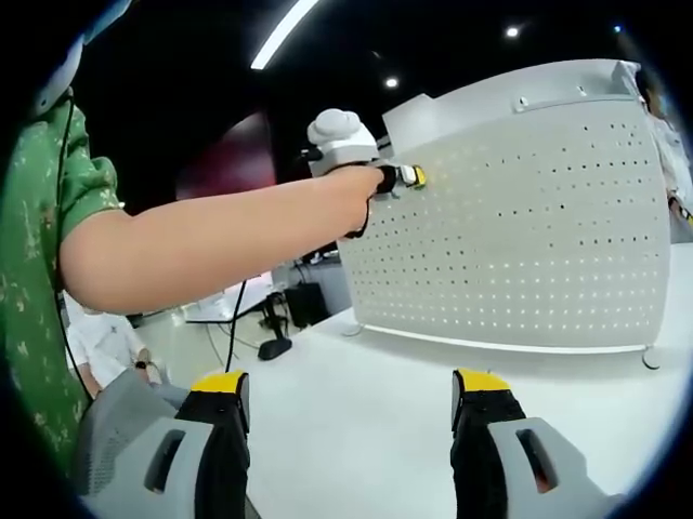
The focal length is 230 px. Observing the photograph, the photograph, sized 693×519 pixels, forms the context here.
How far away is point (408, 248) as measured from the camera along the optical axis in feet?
1.401

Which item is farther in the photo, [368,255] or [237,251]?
[368,255]

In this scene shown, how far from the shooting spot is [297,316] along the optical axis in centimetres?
282.8

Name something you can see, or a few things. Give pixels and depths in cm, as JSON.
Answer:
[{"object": "white table", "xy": [358, 401], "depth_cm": 31.1}]

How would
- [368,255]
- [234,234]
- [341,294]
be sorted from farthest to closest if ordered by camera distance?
[341,294] → [368,255] → [234,234]

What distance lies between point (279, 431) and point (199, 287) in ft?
0.845

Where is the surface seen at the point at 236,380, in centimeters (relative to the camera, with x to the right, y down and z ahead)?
(-5.4, 5.3, 9.0)

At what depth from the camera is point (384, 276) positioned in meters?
0.492

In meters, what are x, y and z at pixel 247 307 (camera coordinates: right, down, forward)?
(-0.338, 0.131, 0.695)

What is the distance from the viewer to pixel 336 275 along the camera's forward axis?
2427 mm

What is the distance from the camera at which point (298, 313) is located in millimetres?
2794

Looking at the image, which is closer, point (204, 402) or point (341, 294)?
point (204, 402)

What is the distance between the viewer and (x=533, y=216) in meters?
0.242

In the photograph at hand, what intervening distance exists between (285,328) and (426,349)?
9.577 ft

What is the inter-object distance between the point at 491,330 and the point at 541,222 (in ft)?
0.664

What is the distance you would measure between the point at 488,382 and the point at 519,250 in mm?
280

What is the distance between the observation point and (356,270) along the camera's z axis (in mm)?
559

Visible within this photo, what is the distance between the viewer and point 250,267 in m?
0.164
